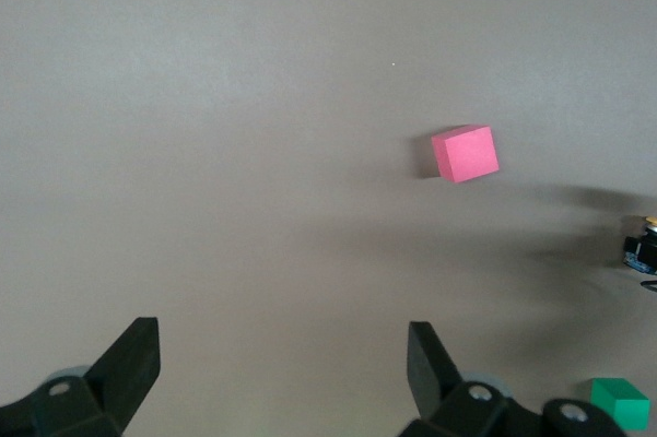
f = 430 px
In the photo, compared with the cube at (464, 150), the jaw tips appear lower.
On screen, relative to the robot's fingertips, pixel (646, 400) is lower.
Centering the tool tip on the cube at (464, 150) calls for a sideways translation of 8 inches to the right.
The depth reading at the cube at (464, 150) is 21 inches.
